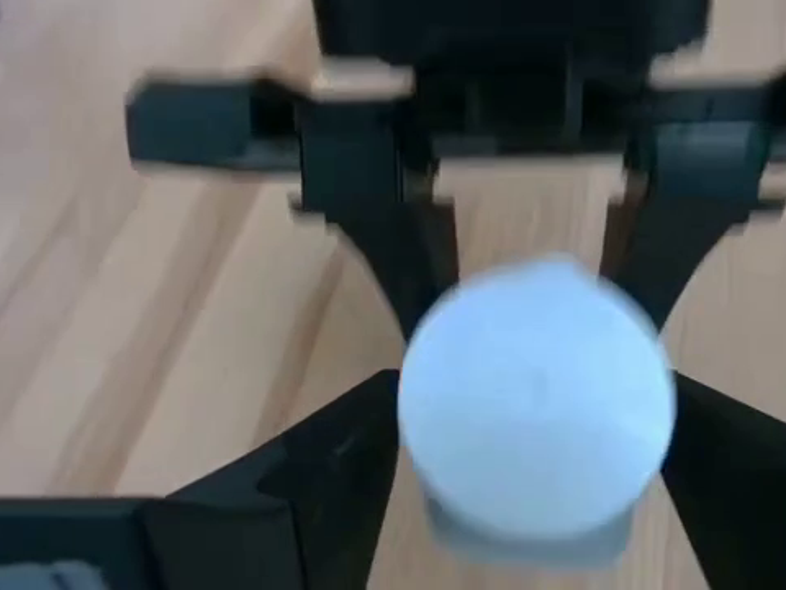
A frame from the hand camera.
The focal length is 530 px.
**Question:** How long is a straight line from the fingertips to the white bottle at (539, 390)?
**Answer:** 1.5 in

